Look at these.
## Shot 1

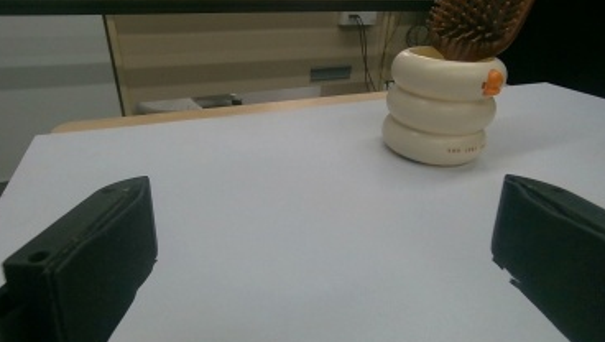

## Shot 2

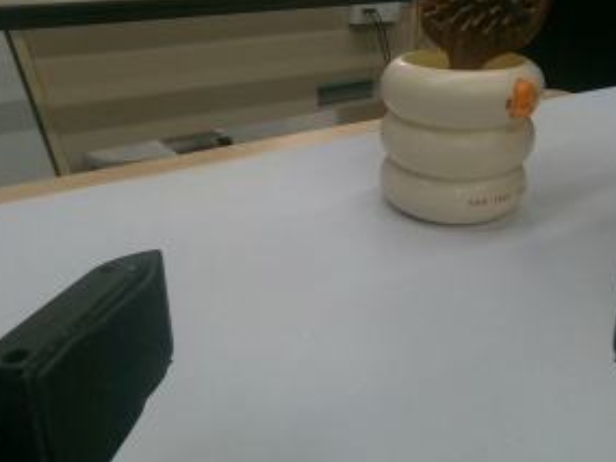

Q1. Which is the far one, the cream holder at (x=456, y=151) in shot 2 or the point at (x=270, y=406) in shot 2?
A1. The cream holder at (x=456, y=151) in shot 2

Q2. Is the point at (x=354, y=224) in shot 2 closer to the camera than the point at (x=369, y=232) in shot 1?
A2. No

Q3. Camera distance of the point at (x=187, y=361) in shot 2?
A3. Around 0.212 metres

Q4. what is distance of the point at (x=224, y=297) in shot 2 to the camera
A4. Around 0.251 metres

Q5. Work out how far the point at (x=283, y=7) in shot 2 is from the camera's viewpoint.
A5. Around 1.077 metres

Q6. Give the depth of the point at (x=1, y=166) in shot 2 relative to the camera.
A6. Around 1.244 metres

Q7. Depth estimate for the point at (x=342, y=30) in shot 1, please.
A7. Around 1.567 metres

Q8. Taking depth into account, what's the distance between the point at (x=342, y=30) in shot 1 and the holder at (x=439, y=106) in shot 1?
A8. Around 1.367 metres

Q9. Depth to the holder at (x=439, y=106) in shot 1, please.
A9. Around 0.322 metres

